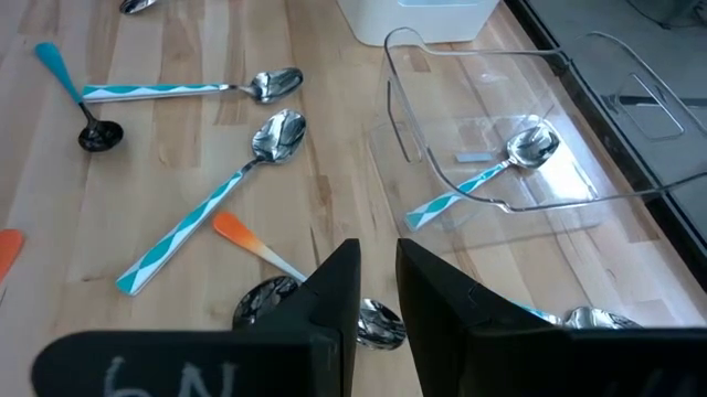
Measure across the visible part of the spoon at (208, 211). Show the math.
Physical size ≈ 19.6 cm
Edge pixels: (132, 294), (300, 115)
Apparent size = √((300 - 132)² + (294 - 115)²) = 245 px
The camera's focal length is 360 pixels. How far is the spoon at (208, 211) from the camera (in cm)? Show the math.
Distance from the camera = focal length · physical size / apparent size = 360 · 19.6 / 245 = 28.8 cm
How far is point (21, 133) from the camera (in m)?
0.299
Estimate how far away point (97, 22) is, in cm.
38.5
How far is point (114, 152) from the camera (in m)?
0.305
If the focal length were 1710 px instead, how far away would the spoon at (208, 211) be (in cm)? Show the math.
Distance from the camera = focal length · physical size / apparent size = 1710 · 19.6 / 245 = 136.8 cm
